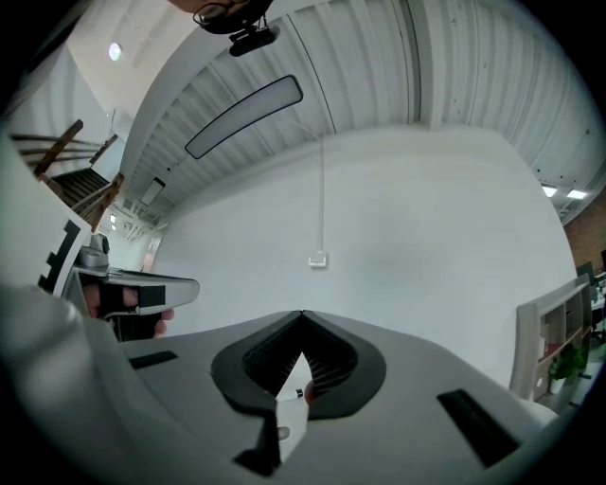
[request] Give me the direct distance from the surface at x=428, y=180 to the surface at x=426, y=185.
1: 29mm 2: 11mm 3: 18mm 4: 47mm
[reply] 4: 47mm
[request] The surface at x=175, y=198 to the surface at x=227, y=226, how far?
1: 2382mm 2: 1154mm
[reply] 1: 2382mm
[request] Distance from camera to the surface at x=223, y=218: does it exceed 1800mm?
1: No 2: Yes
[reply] 1: No
